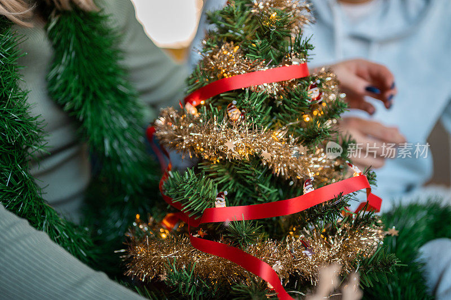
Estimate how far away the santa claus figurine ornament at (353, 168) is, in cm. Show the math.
Opposite edges: (347, 160), (355, 176)
Real size ≈ 2.2 cm
Size in the image = √((355 - 347)² + (176 - 160)²) = 18 px
Focal length ≈ 300 px
Distance from the camera = focal length × real size / size in the image = 300 × 2.2 / 18 = 36.7 cm
